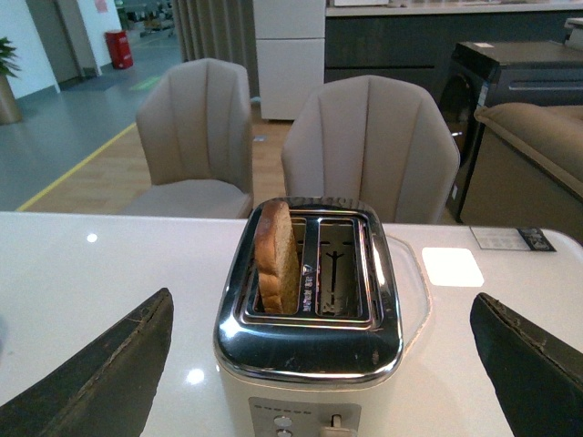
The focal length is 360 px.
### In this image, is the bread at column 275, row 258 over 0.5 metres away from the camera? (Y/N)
N

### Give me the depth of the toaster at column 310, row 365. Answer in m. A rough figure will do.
Somewhere near 0.26 metres.

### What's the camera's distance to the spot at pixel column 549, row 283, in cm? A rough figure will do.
I'd estimate 59 centimetres.

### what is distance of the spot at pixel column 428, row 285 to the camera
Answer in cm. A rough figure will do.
The camera is 59 centimetres from the spot at pixel column 428, row 285.

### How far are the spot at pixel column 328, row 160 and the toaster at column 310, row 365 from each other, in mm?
About 882 millimetres.

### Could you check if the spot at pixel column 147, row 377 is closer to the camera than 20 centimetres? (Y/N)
Y

